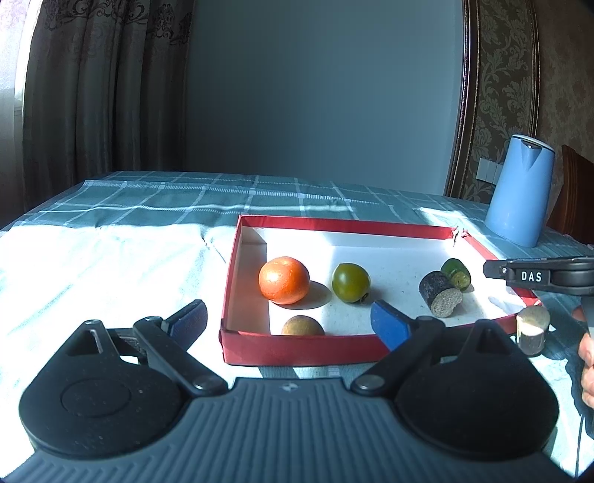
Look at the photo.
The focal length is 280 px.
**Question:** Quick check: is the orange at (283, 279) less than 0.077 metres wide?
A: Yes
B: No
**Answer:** A

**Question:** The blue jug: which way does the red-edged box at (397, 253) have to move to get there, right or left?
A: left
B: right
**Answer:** B

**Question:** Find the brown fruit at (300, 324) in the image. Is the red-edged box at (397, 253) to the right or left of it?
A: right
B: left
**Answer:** A

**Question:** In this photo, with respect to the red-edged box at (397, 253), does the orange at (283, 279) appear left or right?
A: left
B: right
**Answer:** A

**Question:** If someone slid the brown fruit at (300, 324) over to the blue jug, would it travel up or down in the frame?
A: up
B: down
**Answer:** A

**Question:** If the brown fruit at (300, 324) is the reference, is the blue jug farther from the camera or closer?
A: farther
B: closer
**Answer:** A

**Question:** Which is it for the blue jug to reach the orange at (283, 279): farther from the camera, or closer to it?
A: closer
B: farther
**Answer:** A

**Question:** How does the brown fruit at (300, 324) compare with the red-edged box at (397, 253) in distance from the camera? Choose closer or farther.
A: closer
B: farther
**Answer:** A

